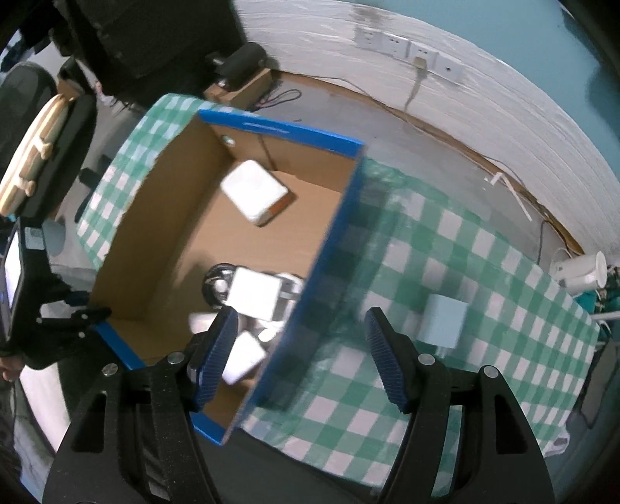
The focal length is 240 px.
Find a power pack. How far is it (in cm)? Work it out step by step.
Position in the image: (254, 190)
Opposite edges: (238, 210), (273, 174)
Size in pixels = sqrt((273 - 238)**2 + (210 - 174)**2) = 50 px
Actual size ~ 6.8 cm
Depth = focal length * actual size / size in pixels = 240 * 6.8 / 50 = 32.6 cm
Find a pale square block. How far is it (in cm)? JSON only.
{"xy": [442, 320], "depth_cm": 23.7}
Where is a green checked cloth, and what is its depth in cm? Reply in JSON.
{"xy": [446, 248], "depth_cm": 27.2}
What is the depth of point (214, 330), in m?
0.092
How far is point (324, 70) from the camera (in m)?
0.738
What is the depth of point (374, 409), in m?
0.247
